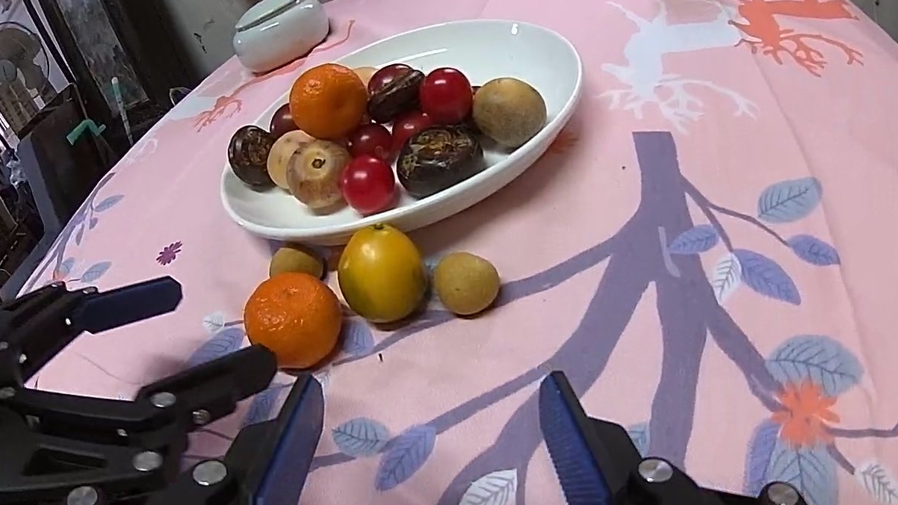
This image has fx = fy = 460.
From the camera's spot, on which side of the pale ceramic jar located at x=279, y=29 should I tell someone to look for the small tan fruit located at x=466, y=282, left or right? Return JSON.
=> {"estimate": "right"}
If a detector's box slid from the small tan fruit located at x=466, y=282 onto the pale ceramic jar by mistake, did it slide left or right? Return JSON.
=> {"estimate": "left"}
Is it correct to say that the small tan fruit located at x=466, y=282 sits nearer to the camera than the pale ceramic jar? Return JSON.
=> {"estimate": "yes"}
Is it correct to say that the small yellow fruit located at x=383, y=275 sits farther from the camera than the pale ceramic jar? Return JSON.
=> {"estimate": "no"}
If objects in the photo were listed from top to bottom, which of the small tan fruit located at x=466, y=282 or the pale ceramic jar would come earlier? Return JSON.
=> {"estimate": "the pale ceramic jar"}
